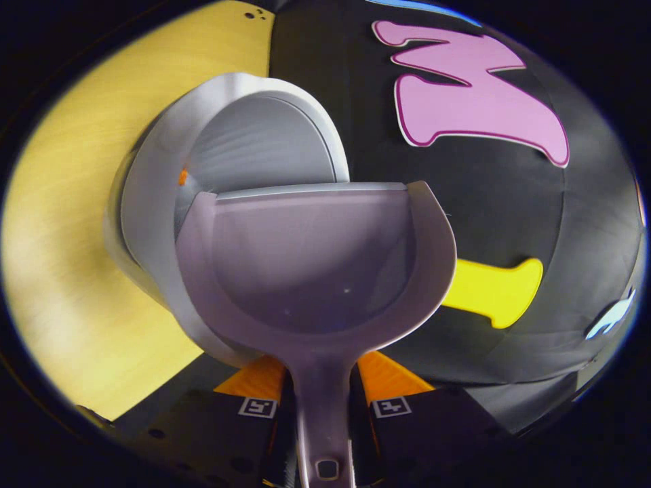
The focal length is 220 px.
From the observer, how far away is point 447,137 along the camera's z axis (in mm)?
261

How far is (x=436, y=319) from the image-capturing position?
374mm

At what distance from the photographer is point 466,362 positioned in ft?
1.169

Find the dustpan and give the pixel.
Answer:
[314, 271]

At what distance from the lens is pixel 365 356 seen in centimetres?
10.9

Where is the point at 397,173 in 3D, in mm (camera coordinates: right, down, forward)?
(119, -132, 328)

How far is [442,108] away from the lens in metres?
0.239

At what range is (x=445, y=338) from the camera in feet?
1.220

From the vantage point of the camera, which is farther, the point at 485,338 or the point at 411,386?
the point at 485,338

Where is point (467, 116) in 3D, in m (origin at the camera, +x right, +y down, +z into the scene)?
(0.219, -0.224, 0.224)

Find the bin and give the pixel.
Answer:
[159,203]

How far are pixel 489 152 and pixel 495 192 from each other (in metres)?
0.074

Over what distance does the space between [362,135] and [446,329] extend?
452 millimetres

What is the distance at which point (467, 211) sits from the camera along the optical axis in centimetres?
29.1

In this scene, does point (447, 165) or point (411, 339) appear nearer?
point (447, 165)

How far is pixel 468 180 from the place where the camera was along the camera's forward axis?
272mm

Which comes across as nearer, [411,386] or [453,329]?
[411,386]

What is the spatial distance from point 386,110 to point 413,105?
0.048 meters

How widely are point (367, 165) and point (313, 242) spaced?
0.822ft
